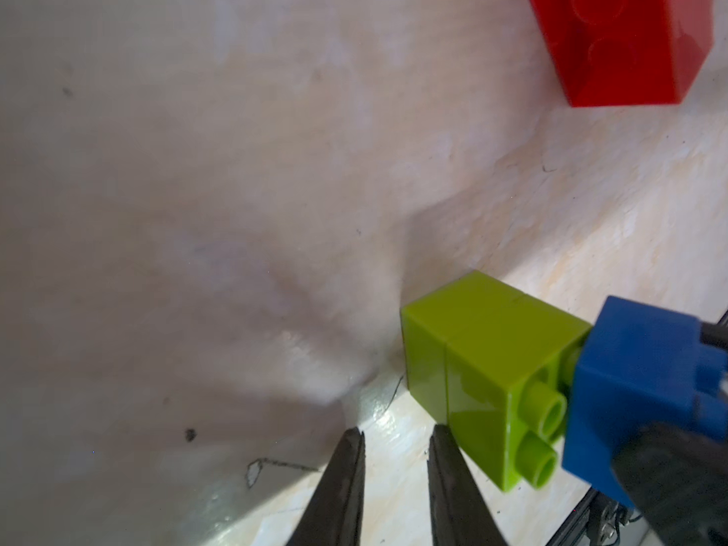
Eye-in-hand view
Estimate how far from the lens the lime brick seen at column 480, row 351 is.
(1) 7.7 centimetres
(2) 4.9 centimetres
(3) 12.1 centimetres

(1) 7.7 centimetres

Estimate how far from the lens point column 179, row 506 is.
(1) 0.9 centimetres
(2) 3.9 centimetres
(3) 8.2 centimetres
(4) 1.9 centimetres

(3) 8.2 centimetres

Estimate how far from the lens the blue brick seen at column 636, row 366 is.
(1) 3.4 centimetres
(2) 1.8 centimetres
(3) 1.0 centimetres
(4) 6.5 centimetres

(4) 6.5 centimetres

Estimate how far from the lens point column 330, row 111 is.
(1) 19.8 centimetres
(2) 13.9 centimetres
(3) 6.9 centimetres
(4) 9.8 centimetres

(3) 6.9 centimetres

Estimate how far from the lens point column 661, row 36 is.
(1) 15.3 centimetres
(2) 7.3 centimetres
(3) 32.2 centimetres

(2) 7.3 centimetres

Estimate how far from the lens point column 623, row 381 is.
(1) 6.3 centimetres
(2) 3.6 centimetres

(1) 6.3 centimetres

